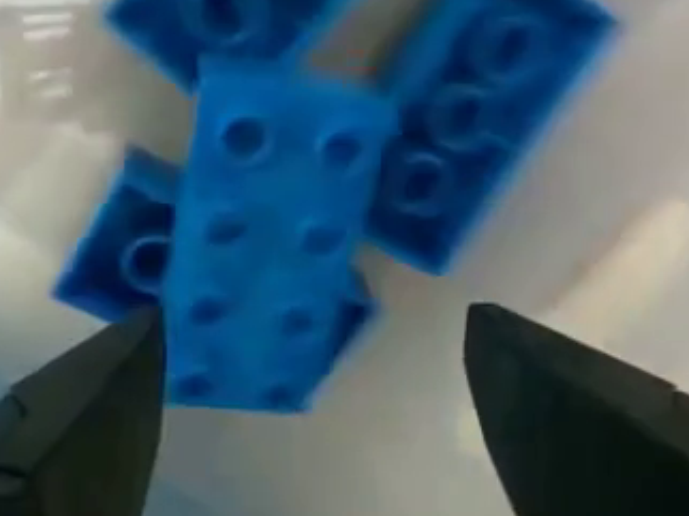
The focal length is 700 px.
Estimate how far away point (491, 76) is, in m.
0.133
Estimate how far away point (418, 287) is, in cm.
18.6
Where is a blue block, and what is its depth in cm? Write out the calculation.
Position in the image: (508, 39)
Endpoints: (394, 57), (528, 149)
Span in the image = sqrt((528 - 394)^2 + (149 - 57)^2) = 163 px
True span ≈ 3.3 cm
Depth = focal length * true span / span in the image = 700 * 3.3 / 163 = 14.2 cm
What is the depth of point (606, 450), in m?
0.071
